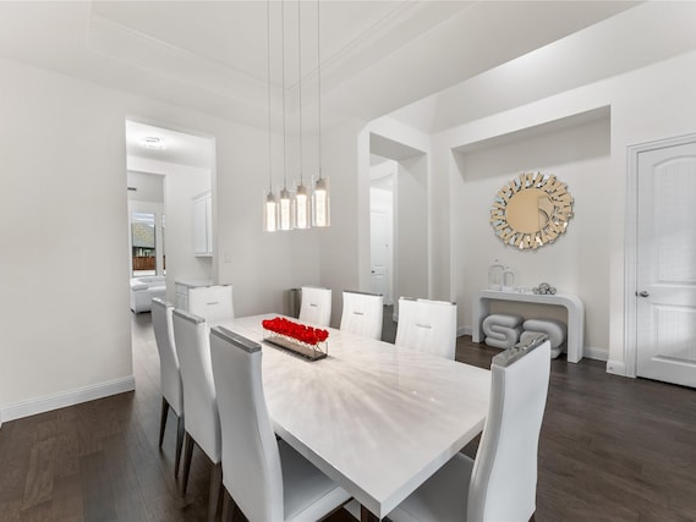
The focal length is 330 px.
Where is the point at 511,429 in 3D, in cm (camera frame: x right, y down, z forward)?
(48, 49, 94)

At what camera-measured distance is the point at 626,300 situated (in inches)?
122

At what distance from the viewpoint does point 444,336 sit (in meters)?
2.06

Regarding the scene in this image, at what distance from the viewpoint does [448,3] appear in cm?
207

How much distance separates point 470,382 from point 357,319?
1.23m

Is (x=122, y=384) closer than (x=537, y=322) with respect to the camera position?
Yes

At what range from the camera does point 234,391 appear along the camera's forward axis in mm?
1148

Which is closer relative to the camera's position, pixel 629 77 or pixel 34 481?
pixel 34 481

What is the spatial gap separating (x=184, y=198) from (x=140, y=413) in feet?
15.0

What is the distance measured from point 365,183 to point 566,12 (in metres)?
2.27

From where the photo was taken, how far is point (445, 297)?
4.69 m

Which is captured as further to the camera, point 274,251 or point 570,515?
point 274,251

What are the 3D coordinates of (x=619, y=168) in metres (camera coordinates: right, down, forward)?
(2.66, -0.91, 3.14)

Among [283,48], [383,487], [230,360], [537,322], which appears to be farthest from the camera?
[537,322]

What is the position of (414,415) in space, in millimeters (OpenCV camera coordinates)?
(244, 566, 1209)

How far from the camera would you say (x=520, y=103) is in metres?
3.80

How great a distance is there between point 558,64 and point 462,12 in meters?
2.04

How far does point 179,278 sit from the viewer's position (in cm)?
634

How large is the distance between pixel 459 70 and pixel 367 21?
2.70 feet

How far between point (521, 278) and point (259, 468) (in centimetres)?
402

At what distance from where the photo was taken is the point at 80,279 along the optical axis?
289 centimetres

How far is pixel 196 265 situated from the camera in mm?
6522

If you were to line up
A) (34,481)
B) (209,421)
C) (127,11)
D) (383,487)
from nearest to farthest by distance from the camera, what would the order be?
(383,487)
(209,421)
(34,481)
(127,11)
